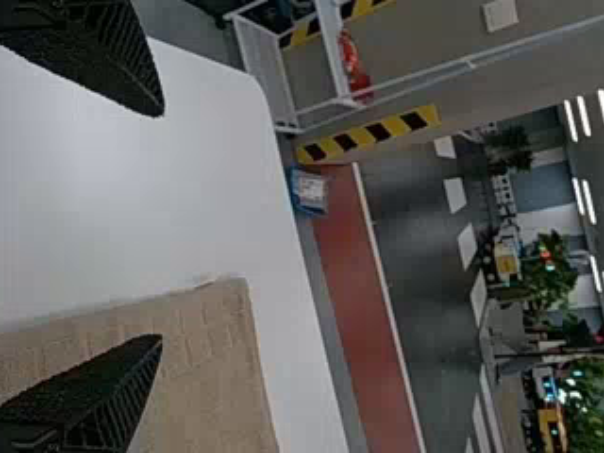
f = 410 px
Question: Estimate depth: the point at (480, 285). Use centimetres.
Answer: ~757.9 centimetres

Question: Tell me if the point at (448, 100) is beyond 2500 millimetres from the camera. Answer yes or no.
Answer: no

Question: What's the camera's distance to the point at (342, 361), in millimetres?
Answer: ~2305 millimetres

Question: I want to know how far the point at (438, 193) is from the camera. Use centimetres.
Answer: ~588.3 centimetres

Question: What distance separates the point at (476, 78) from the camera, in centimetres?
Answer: ~180.2 centimetres

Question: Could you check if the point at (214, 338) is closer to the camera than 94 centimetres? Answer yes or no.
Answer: yes

